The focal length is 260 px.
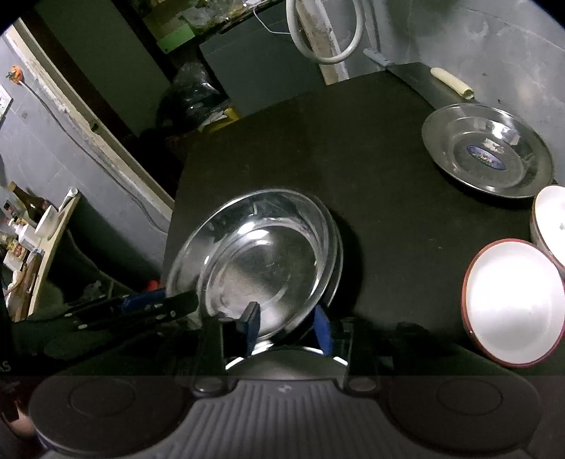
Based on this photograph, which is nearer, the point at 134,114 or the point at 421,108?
the point at 421,108

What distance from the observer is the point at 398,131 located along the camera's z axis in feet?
0.928

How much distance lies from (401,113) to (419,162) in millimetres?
106

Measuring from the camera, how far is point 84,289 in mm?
913

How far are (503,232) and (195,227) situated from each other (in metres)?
0.346

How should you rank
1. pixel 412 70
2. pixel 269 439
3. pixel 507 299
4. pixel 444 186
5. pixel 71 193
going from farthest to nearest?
pixel 71 193, pixel 412 70, pixel 444 186, pixel 507 299, pixel 269 439

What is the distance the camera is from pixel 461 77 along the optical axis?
0.271 m

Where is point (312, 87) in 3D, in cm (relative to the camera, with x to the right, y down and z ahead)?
(11.1, -67.3, 98.0)

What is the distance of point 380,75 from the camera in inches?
14.65

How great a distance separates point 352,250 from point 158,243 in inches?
41.06

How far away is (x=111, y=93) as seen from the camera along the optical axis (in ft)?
3.860

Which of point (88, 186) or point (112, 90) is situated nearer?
point (88, 186)

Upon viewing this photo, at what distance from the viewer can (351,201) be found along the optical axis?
0.255m

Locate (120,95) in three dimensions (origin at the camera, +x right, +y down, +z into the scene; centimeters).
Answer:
(-107.9, -96.1, 123.9)

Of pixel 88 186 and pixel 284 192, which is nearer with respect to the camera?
pixel 284 192

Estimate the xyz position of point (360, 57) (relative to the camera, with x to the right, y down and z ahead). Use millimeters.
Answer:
(194, -492, 543)

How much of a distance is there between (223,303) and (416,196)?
0.671ft

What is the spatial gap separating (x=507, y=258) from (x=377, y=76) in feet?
1.282

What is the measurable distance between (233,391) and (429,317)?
169 millimetres

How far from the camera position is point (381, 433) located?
1.48 inches

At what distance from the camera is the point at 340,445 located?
3.6 cm

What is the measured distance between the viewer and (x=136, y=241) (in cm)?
102.0

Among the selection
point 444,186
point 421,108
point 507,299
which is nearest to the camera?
point 507,299
